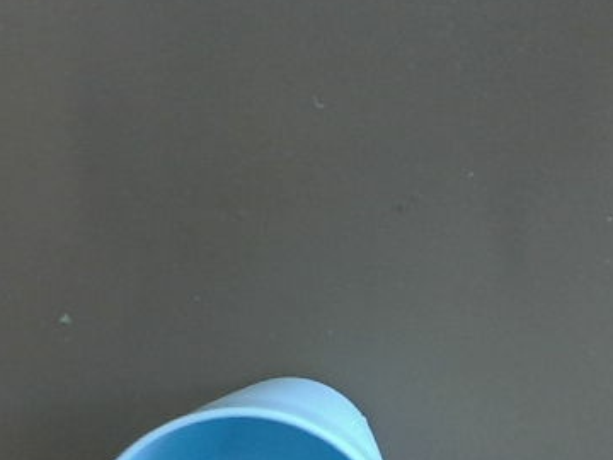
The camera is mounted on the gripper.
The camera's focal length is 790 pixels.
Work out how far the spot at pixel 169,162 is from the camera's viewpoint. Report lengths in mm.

It's roughly 263 mm from the lens.

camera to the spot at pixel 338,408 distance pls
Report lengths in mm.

Depth: 240 mm.

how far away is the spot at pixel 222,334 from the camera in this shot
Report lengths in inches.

Roughly 10.3 in.

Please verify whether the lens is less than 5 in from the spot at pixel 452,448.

no

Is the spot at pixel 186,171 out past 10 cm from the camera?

yes

